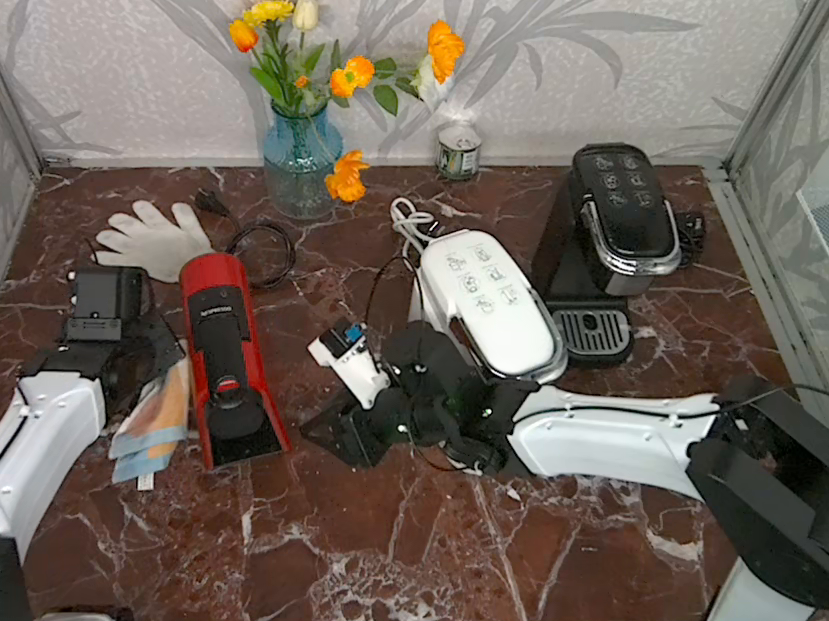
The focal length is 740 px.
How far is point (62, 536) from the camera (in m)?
0.85
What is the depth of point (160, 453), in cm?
77.6
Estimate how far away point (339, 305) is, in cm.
106.1
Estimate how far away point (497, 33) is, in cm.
109.1
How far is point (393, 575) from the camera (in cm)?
82.5
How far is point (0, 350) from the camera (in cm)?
101.2
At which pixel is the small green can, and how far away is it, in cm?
(459, 149), 118.0 cm
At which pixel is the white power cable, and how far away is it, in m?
(409, 220), 1.112 m
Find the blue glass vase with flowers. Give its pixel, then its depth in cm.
(305, 169), 107.8 cm
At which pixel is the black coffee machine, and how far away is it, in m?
(604, 234), 0.844 m
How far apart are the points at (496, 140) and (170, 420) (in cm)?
72.5
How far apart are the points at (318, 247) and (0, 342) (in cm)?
46.9
